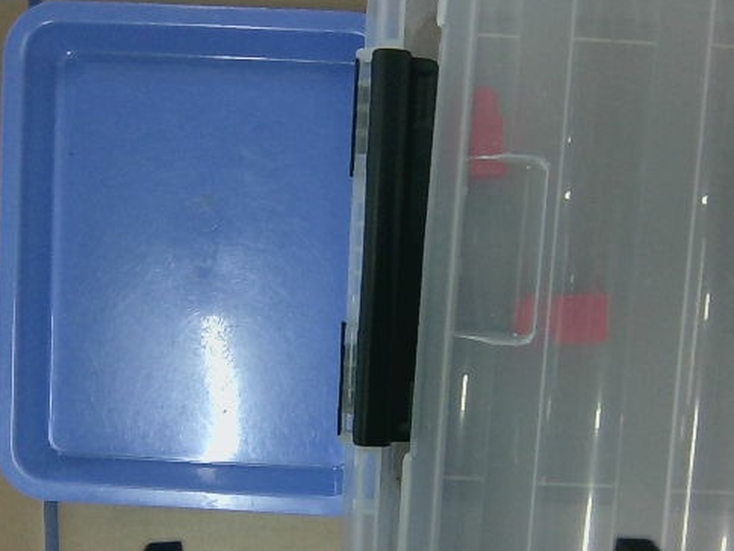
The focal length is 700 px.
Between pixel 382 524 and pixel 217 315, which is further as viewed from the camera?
pixel 217 315

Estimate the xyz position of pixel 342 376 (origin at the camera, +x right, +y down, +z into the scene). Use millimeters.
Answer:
(-11, 47, 328)

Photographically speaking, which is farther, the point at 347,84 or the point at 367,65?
the point at 347,84

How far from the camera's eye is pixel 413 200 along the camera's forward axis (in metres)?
0.317

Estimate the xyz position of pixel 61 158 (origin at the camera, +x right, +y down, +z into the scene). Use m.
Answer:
(-0.210, -0.081, 0.479)

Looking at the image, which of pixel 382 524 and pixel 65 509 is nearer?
pixel 382 524

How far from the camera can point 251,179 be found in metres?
0.481

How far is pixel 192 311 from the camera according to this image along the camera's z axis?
483 millimetres

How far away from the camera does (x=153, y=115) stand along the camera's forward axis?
47.9 cm

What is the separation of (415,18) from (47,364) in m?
0.343

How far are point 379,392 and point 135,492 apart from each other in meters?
0.238

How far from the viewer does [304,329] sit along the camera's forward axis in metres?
0.485

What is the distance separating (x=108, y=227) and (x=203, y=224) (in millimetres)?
66

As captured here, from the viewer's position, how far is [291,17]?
0.453m

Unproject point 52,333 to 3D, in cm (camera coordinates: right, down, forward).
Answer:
(-21.9, 4.1, 48.2)

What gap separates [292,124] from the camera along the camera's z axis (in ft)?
1.575

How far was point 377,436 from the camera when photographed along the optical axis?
31.3cm

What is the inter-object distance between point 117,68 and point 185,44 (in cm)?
5.2

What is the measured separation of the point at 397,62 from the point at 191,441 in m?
0.307

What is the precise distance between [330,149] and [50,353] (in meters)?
0.241

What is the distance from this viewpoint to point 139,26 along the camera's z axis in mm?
456
